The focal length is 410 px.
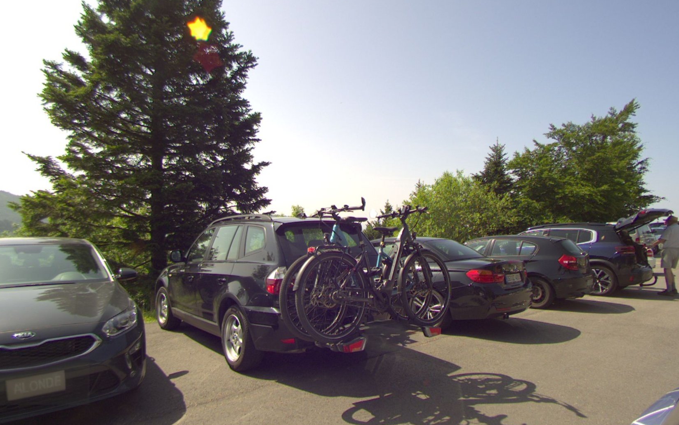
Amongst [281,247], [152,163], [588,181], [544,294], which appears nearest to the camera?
[281,247]

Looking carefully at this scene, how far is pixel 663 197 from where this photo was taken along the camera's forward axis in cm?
3631

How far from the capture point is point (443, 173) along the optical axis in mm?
30418

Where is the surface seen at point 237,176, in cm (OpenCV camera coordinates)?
(-293, -100, 1161)

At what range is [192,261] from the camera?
5691 millimetres

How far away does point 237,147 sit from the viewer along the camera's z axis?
1301cm

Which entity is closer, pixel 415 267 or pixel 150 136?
pixel 415 267

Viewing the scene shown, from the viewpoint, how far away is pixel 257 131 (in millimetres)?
13429

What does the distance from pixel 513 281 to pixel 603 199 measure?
30.8 m

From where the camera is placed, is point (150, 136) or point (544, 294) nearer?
point (544, 294)

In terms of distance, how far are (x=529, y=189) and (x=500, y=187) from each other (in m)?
1.92

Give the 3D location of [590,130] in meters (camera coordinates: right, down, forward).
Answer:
(17.56, -5.52, 29.86)

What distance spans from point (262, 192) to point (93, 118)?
15.4ft

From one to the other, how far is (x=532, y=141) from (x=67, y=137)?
1136 inches

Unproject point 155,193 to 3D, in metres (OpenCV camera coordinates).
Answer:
(-4.50, -0.45, 9.77)

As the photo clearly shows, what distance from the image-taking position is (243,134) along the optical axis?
12.6 meters

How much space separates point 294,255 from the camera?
12.8 feet

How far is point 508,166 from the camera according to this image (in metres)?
30.8

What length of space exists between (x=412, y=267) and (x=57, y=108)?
9.53 meters

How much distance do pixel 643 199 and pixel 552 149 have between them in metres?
10.2

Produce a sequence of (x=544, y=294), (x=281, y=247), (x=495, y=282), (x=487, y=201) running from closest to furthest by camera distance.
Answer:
(x=281, y=247) → (x=495, y=282) → (x=544, y=294) → (x=487, y=201)

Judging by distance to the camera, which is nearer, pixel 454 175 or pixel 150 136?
pixel 150 136

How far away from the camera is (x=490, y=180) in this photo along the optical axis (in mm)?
31187
